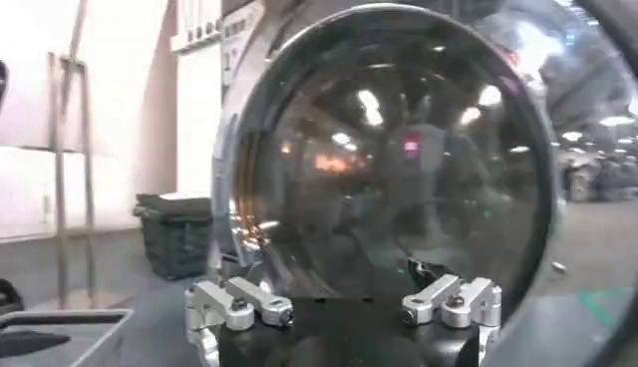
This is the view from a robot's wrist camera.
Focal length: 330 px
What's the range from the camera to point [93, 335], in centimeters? 81.2
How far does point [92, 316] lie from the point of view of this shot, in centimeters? 82.3
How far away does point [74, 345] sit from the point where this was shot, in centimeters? 80.7
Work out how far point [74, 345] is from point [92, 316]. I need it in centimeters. 7.5
